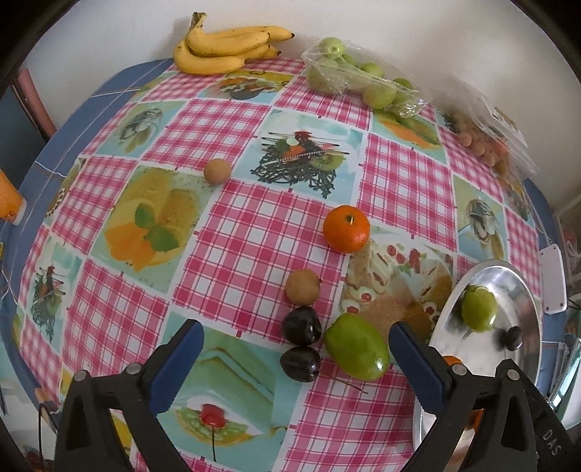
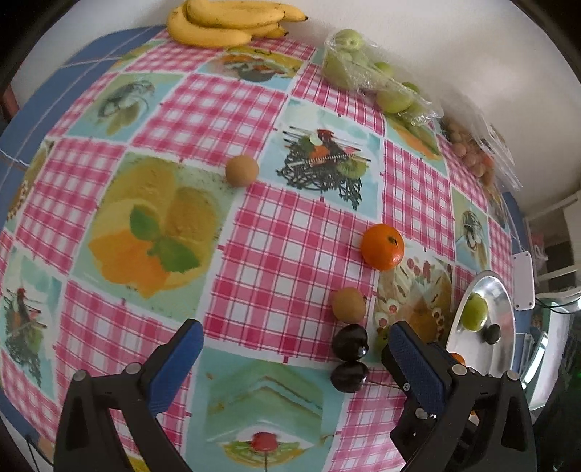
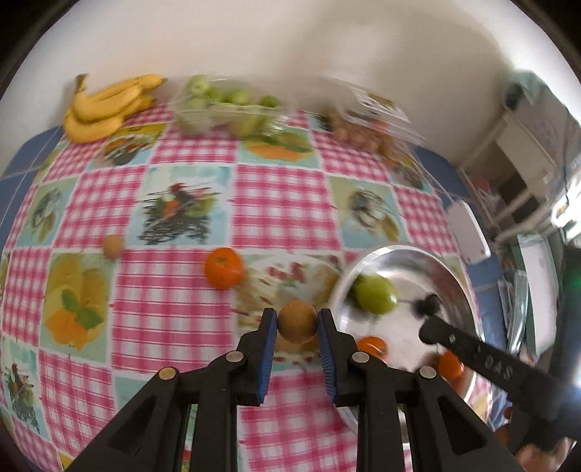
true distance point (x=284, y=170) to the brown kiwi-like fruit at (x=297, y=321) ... 22.7 centimeters
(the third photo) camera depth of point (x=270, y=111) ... 26.8 centimeters
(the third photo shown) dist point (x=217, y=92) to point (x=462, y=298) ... 51.1 centimeters
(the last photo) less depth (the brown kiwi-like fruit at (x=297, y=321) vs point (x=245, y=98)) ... The brown kiwi-like fruit at (x=297, y=321)
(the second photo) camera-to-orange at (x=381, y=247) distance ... 16.2 centimeters
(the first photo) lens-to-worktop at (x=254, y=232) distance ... 18.5 centimeters
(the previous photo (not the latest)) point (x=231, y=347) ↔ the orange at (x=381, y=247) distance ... 13.1 centimeters
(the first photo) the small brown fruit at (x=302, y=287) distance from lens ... 15.2 centimeters
